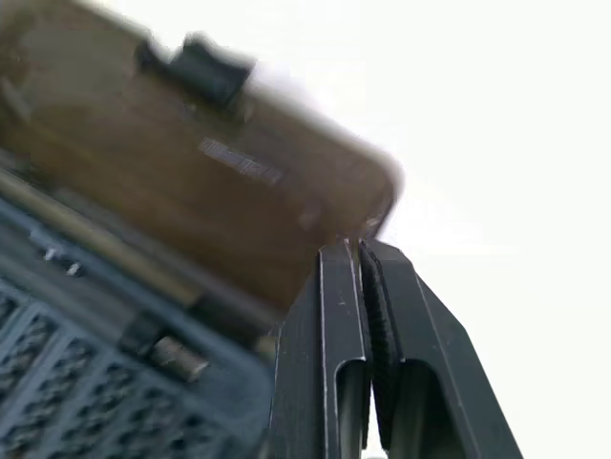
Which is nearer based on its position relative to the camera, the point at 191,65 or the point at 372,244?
the point at 372,244

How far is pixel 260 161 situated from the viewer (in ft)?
0.480

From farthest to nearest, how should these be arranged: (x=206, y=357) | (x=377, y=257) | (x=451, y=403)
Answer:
1. (x=206, y=357)
2. (x=377, y=257)
3. (x=451, y=403)

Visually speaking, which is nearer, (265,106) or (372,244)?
(372,244)

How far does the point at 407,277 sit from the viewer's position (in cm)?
7.2

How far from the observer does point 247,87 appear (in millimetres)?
159

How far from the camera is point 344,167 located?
0.150m

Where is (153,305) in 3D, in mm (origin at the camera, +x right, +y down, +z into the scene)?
(-50, 26, 125)

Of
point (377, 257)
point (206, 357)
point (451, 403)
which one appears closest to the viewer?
point (451, 403)

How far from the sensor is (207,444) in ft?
0.396

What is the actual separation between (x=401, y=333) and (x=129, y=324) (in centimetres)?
9.7

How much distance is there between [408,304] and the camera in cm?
6.7

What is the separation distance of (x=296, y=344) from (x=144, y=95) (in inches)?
5.24

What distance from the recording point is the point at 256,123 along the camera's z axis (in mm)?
152

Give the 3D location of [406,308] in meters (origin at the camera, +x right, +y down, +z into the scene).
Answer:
(0.019, 0.014, 0.067)

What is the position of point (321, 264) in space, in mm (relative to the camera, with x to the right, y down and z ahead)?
(4, 7, 78)

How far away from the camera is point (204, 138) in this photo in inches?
5.85

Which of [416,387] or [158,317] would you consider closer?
[416,387]

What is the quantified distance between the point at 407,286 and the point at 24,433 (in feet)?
0.475

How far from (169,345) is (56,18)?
0.507ft

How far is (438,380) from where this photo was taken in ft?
0.188

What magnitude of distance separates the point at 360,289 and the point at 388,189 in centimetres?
9.4
